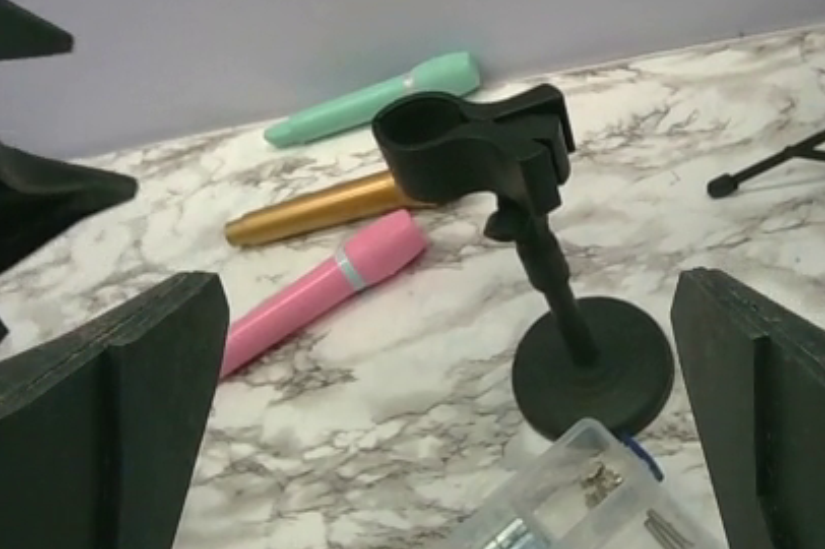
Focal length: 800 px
side offset the round-based stand at 622,389 - 99mm to the right.
